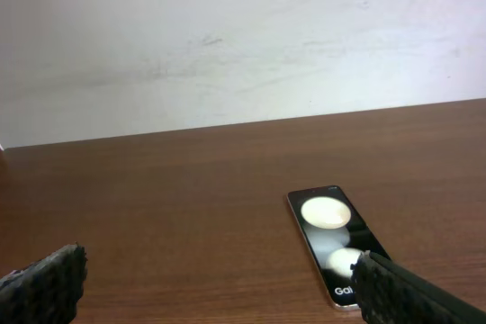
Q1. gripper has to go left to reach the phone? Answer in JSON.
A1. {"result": false}

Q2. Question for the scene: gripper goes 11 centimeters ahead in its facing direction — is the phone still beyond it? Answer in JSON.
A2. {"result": true}

